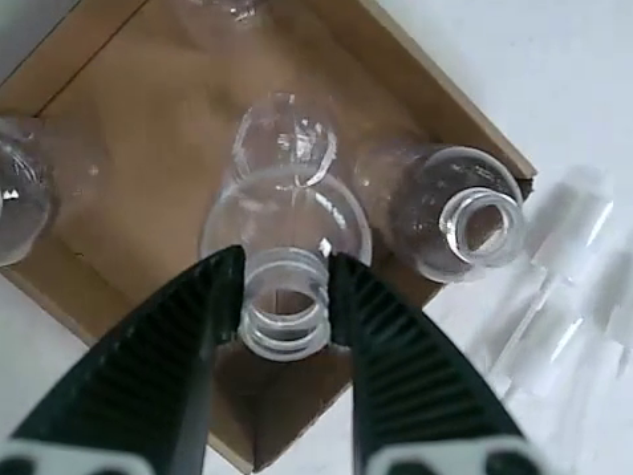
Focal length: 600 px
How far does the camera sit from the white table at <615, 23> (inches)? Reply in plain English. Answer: In this image, the depth of the white table at <615, 23> is roughly 11.7 in.
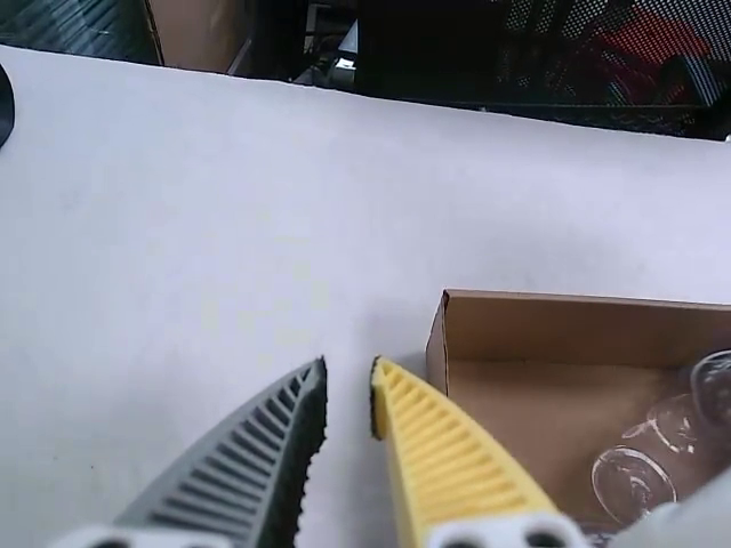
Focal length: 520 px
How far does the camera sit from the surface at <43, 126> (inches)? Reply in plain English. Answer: In this image, the depth of the surface at <43, 126> is roughly 12.1 in.
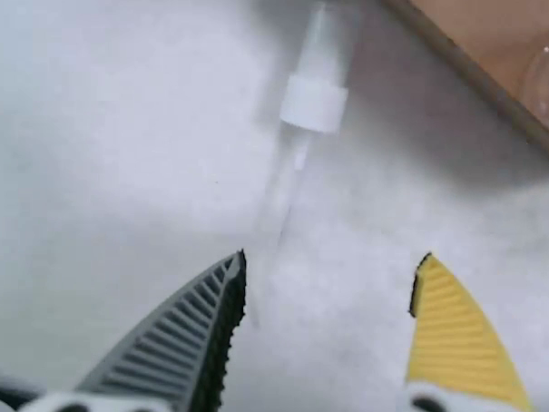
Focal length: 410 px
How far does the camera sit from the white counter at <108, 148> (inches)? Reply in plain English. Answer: In this image, the depth of the white counter at <108, 148> is roughly 6.1 in.
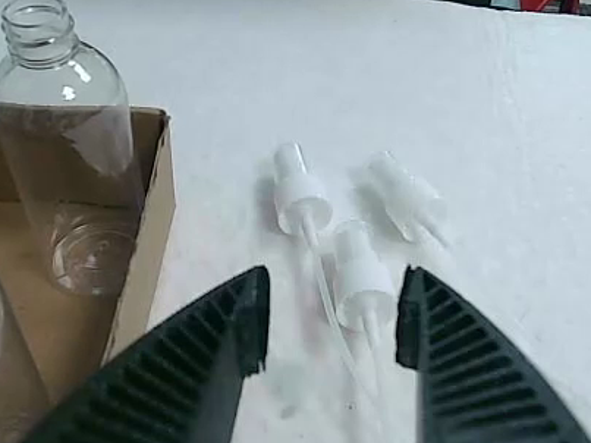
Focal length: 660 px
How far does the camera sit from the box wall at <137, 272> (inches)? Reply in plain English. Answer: In this image, the depth of the box wall at <137, 272> is roughly 8.7 in.
